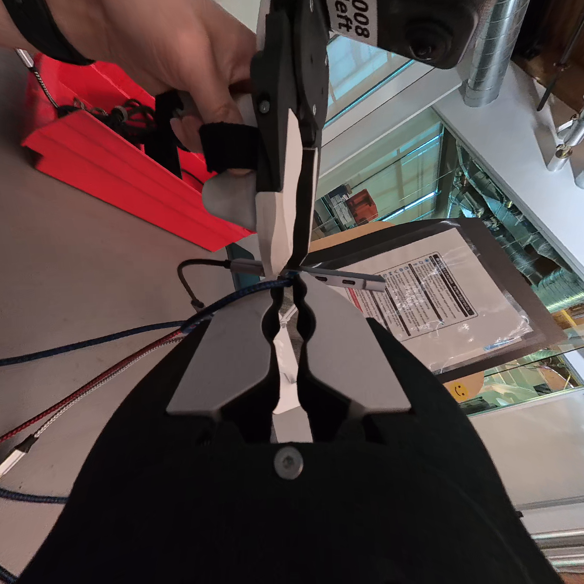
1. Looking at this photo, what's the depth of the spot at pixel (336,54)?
2.52 m
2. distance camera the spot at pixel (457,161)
4.04 m
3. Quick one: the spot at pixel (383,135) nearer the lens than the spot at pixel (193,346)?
no
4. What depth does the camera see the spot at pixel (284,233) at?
0.14 m
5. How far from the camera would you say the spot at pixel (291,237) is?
0.15 m
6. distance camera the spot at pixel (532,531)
2.64 m
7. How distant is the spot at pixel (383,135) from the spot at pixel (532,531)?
4.72 m
